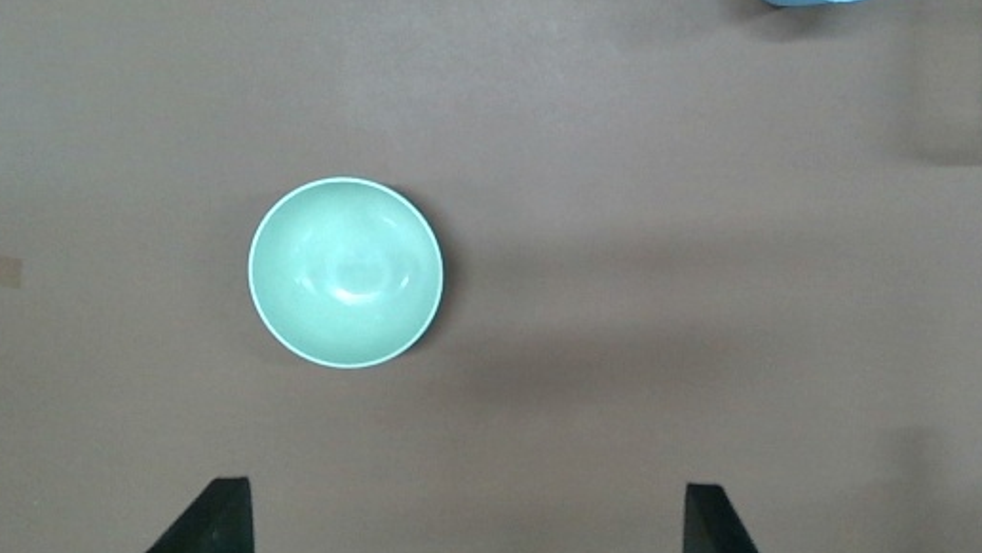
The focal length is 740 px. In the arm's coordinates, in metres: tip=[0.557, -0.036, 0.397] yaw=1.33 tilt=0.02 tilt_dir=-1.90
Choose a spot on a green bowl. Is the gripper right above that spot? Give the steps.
Green bowl: at (342, 255)
Going straight down, the gripper lands at: (515, 249)
Gap right in the image ≈ -0.128 m
Gap up in the image ≈ -0.002 m
Image right, in the arm's axes = (cos(yaw), sin(yaw)) = (cos(1.33), sin(1.33)) = (0.238, 0.971)
Image up, in the arm's axes = (-sin(yaw), cos(yaw)) = (-0.971, 0.238)
Move = gap right × image right + gap up × image up = -0.128 × (0.238, 0.971) + (-0.002) × (-0.971, 0.238) = (-0.029, -0.125) m
New position = tip + move = (0.557, -0.036) + (-0.029, -0.125) = (0.528, -0.161) m
Length of the move = √((-0.029)² + (-0.125)²) = 0.128 m
Lined up (within 0.02 m)? 0.128 ≥ 0.02, so no
